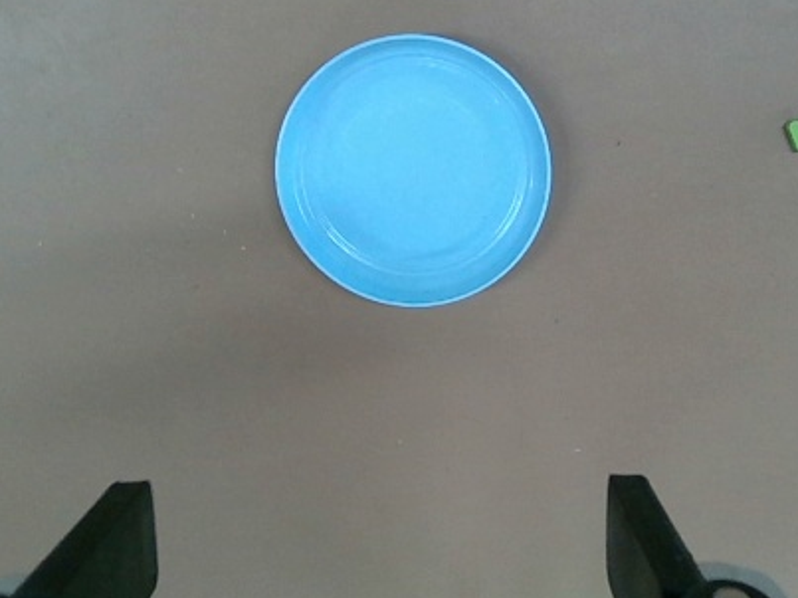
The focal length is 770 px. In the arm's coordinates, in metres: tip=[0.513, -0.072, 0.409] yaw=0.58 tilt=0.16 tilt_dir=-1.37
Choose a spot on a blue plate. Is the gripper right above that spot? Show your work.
Blue plate: pixel (412, 169)
Where the gripper would land: (453, 158)
Error right in the picture ≈ -0.030 m
Error up in the picture ≈ -0.008 m
Picture right, in the arm's axes = (cos(yaw), sin(yaw)) = (cos(0.58), sin(0.58)) = (0.836, 0.548)
Picture up, in the arm's axes = (-sin(yaw), cos(yaw)) = (-0.548, 0.836)
Move = error right × picture right + error up × picture up = -0.030 × (0.836, 0.548) + (-0.008) × (-0.548, 0.836) = (-0.021, -0.023) m
New position = tip + move = (0.513, -0.072) + (-0.021, -0.023) = (0.492, -0.095) m
Distance to move = √((-0.021)² + (-0.023)²) = 0.031 m
Lined up (within 0.02 m)? 0.031 ≥ 0.02, so no
